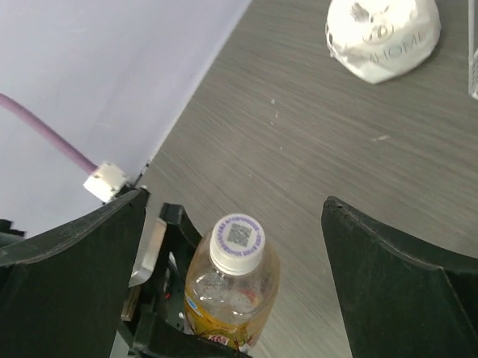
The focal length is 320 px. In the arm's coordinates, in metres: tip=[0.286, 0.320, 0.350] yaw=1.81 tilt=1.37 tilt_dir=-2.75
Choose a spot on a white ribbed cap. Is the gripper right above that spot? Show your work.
White ribbed cap: at (236, 244)
Where the gripper would land: (389, 271)
Gap right in the picture ≈ -0.015 m
Gap up in the picture ≈ -0.014 m (measured parallel to the ground, though from here the point appears above the landing spot)
Picture right, in the arm's axes = (cos(yaw), sin(yaw)) = (cos(1.81), sin(1.81)) = (-0.237, 0.972)
Picture up, in the arm's axes = (-sin(yaw), cos(yaw)) = (-0.972, -0.237)
Move = gap right · picture right + gap up · picture up = -0.015 · (-0.237, 0.972) + (-0.014) · (-0.972, -0.237) = (0.017, -0.011) m
Goal = tip + move = (0.286, 0.320) + (0.017, -0.011) = (0.303, 0.309) m
Distance to move = √(0.017² + (-0.011)²) = 0.02025 m
Lined up (within 0.02 m)? 0.02025 ≥ 0.02, so no
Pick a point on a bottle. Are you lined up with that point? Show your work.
Bottle: at (232, 289)
Where the gripper would land: (389, 271)
Gap right in the picture ≈ -0.033 m
Gap up in the picture ≈ -0.035 m
Picture right, in the arm's axes = (cos(yaw), sin(yaw)) = (cos(1.81), sin(1.81)) = (-0.237, 0.972)
Picture up, in the arm's axes = (-sin(yaw), cos(yaw)) = (-0.972, -0.237)
Move = gap right · picture right + gap up · picture up = -0.033 · (-0.237, 0.972) + (-0.035) · (-0.972, -0.237) = (0.042, -0.024) m
Goal = tip + move = (0.286, 0.320) + (0.042, -0.024) = (0.328, 0.296) m
Distance to move = √(0.042² + (-0.024)²) = 0.048 m
Lined up (within 0.02 m)? 0.048 ≥ 0.02, so no
